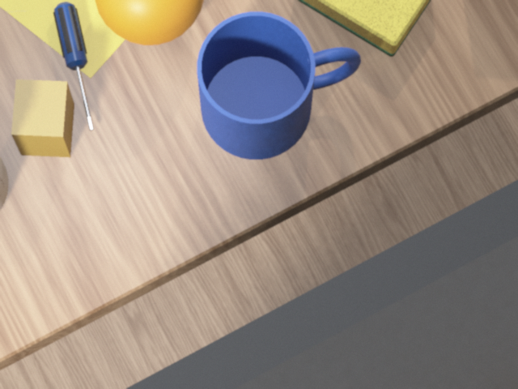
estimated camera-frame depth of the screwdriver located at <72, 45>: 1.3 m.
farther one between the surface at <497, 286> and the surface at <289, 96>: The surface at <289, 96>.
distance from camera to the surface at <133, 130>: 1.3 m.
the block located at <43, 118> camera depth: 1.2 m.
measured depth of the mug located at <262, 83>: 1.3 m.
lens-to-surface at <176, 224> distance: 1.3 m.
